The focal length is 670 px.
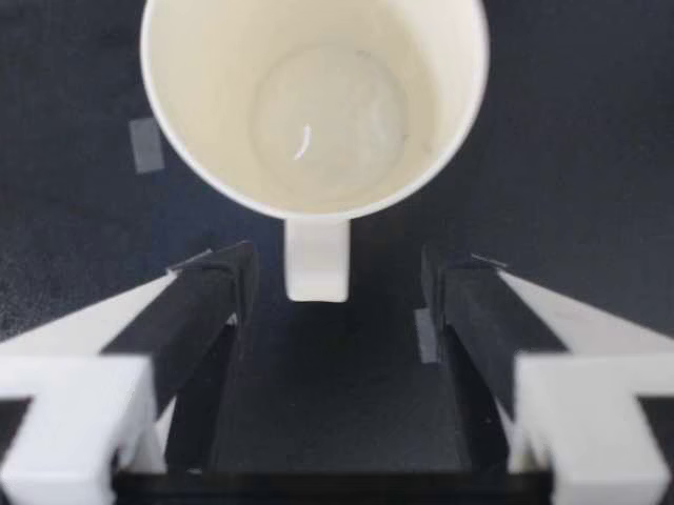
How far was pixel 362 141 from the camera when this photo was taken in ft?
0.771

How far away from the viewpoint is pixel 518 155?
9.36 inches

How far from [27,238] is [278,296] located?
92 mm

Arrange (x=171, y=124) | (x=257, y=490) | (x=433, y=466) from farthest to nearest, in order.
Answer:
(x=433, y=466) → (x=171, y=124) → (x=257, y=490)

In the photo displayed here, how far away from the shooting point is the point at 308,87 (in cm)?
23.6

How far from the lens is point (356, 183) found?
0.770ft

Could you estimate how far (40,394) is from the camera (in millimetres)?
64

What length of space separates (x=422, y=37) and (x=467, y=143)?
6.1 centimetres

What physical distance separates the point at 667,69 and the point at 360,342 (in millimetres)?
145

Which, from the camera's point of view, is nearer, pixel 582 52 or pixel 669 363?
pixel 669 363

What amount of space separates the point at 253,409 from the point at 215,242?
61 mm

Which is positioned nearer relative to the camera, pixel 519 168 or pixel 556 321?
pixel 556 321

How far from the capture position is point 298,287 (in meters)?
0.166

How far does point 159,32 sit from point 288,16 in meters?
0.063

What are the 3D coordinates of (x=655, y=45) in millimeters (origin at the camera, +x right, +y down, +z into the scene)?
(114, -77, 237)

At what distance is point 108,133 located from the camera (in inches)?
9.47

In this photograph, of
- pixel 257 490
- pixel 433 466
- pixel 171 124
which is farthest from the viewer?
pixel 433 466

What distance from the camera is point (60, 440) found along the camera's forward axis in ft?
0.194

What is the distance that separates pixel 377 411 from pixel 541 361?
0.176 metres

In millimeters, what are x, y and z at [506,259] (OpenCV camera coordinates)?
(61, -1, 237)

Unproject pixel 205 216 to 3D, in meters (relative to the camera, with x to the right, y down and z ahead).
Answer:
(-0.046, -0.016, 0.240)

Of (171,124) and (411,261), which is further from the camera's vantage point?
(411,261)

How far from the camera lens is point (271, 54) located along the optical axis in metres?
0.224
